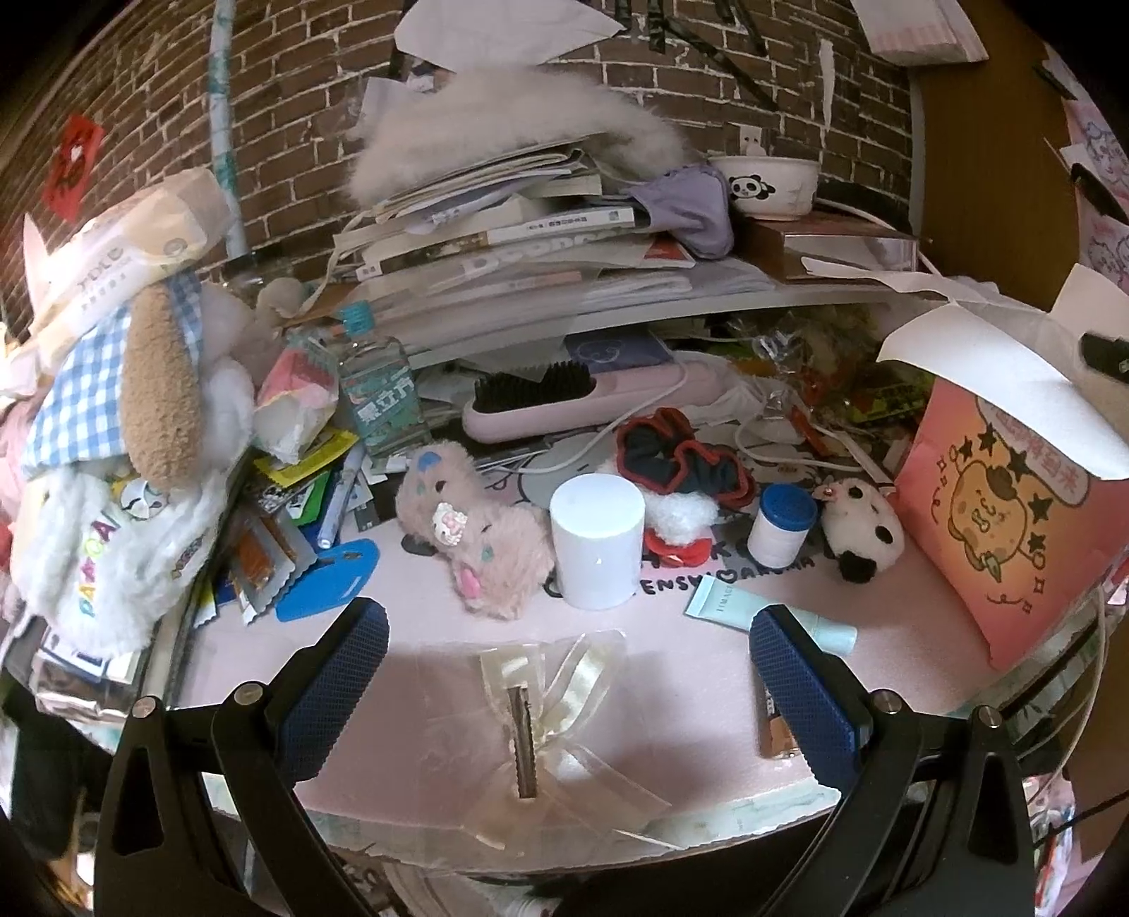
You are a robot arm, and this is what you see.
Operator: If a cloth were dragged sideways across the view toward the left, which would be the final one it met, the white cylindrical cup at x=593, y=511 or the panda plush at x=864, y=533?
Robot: the white cylindrical cup
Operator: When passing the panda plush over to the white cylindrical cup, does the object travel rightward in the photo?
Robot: no
